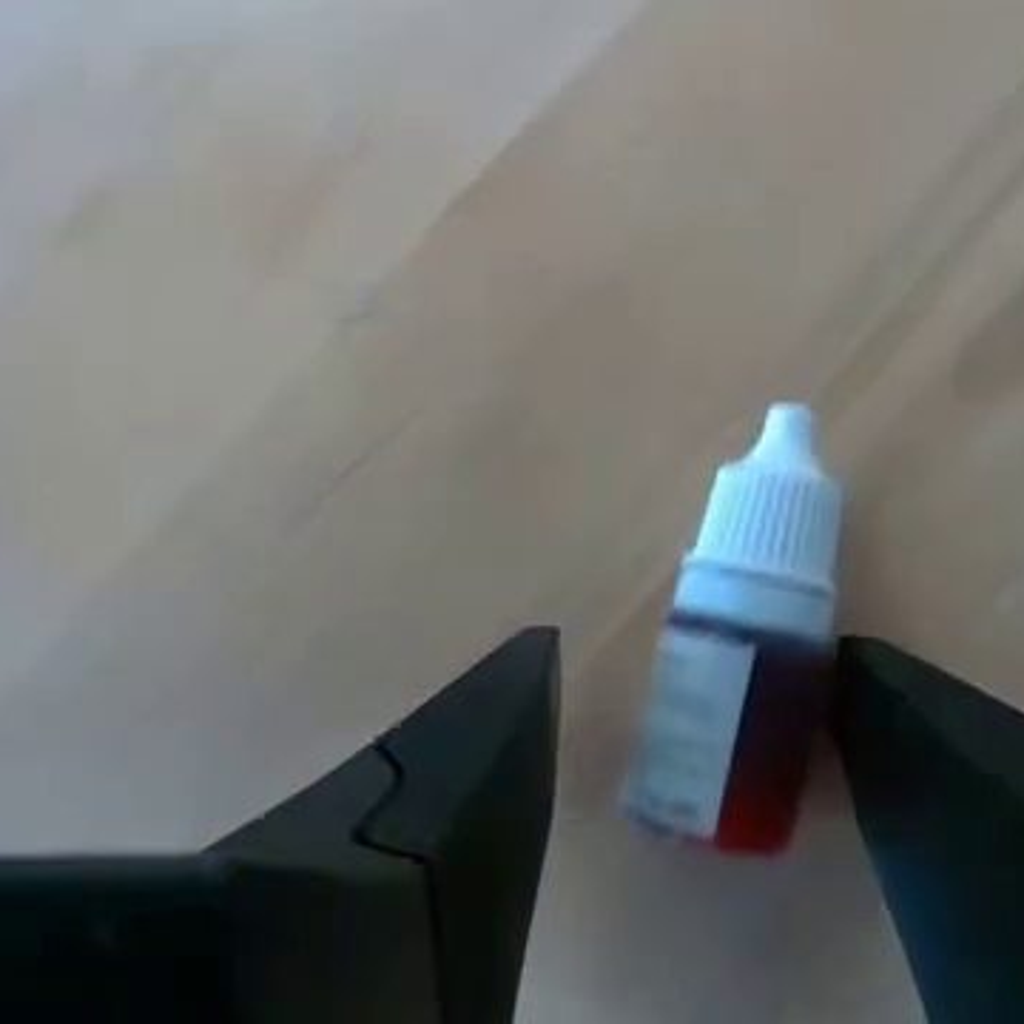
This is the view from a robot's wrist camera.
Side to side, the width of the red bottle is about 0.7 inches.
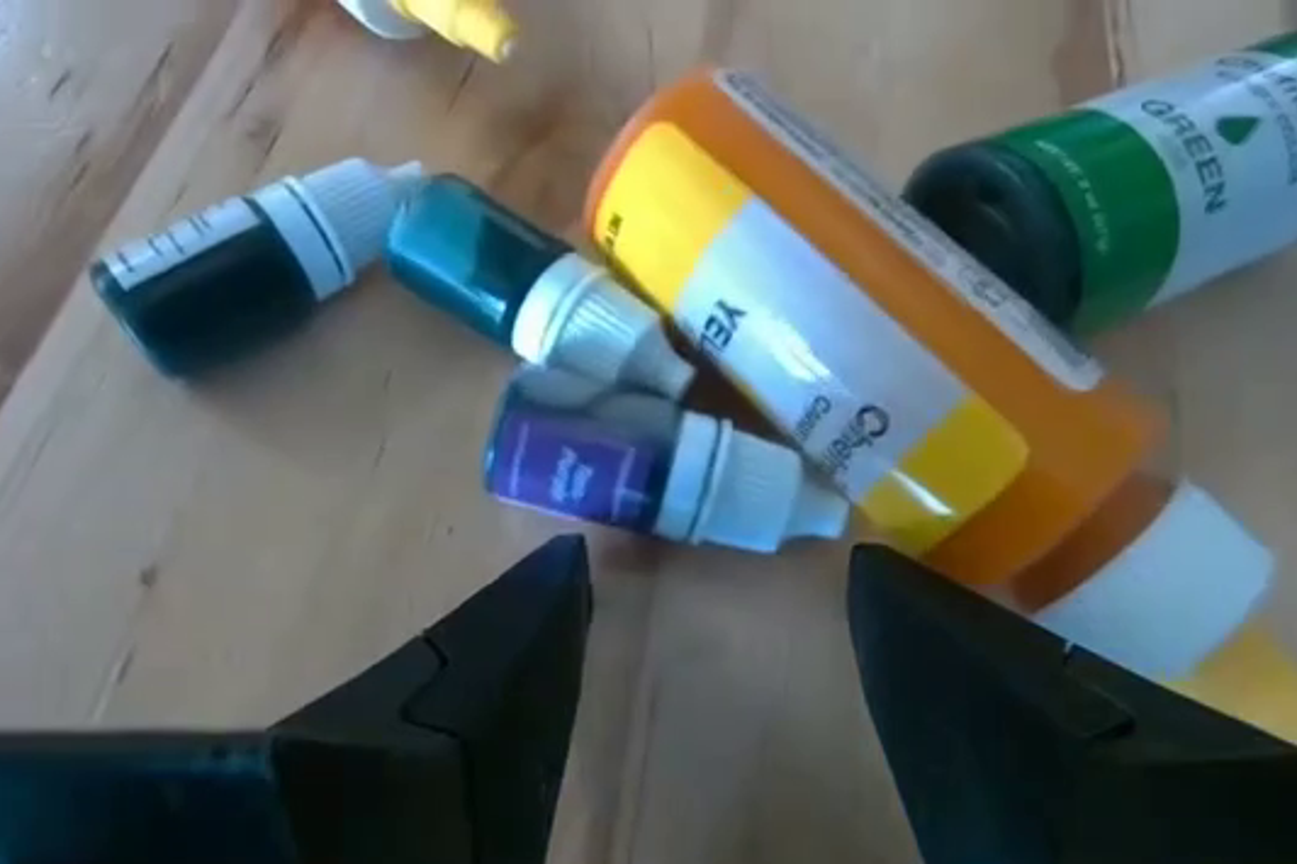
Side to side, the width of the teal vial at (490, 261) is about 0.7 inches.
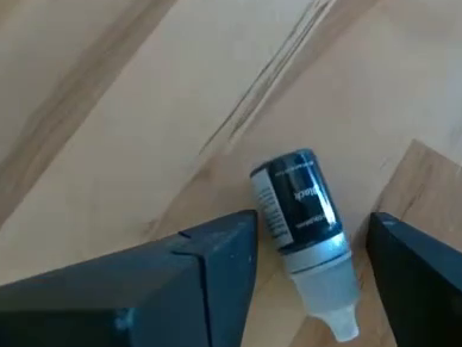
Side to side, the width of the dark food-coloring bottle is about 0.6 inches.
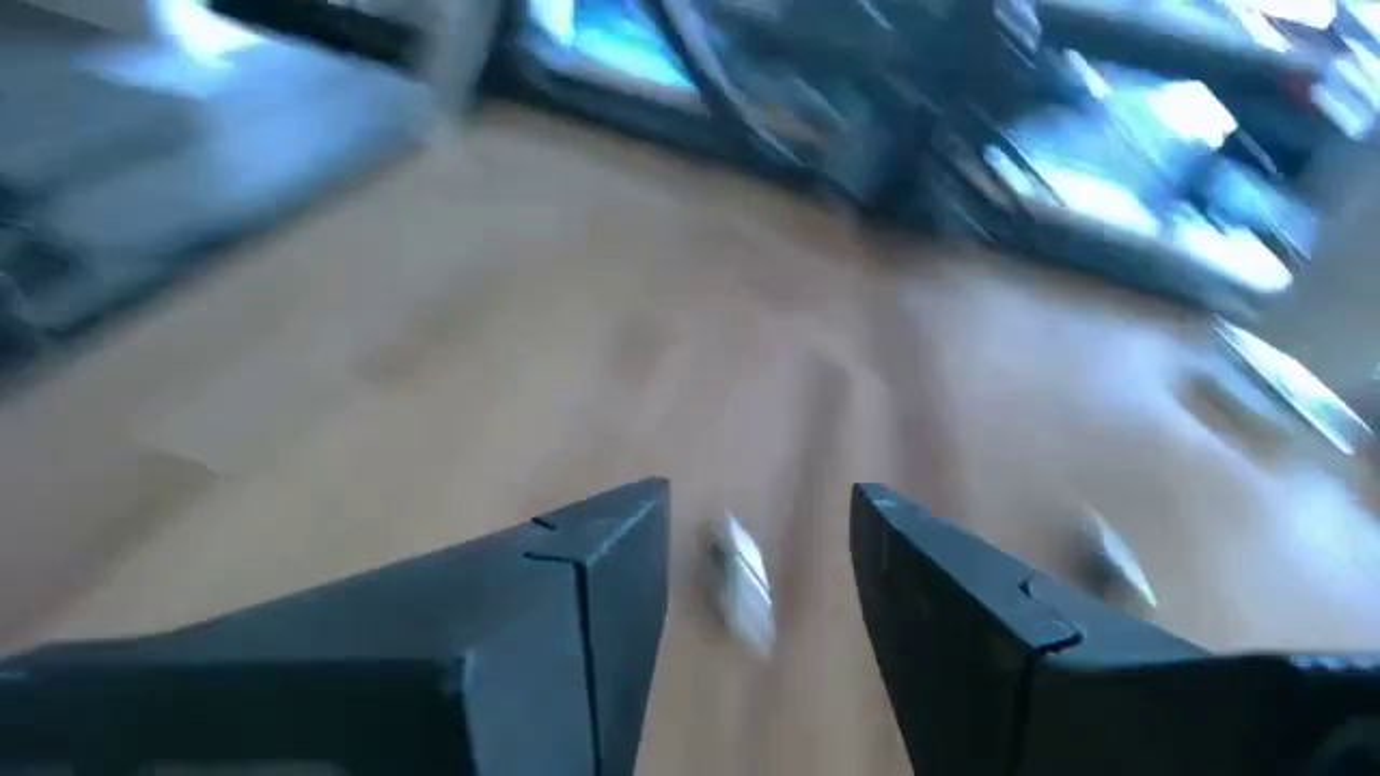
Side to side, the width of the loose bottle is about 0.9 inches.
